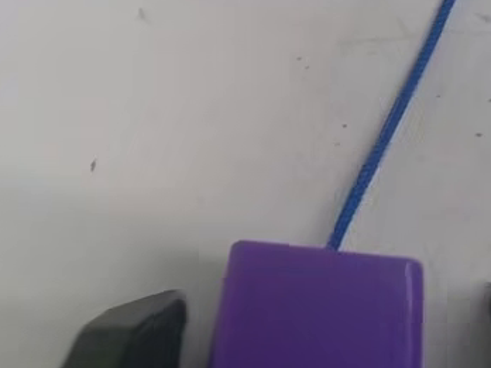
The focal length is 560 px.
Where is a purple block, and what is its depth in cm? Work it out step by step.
Location: (315, 357)
Edges: (213, 343), (419, 366)
Apparent size = √((419 - 213)² + (366 - 343)²) = 207 px
Actual size ≈ 2.9 cm
Distance from the camera = focal length · actual size / apparent size = 560 · 2.9 / 207 = 7.8 cm
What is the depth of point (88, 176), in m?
0.11
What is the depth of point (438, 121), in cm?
11.3
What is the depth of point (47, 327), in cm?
10.4
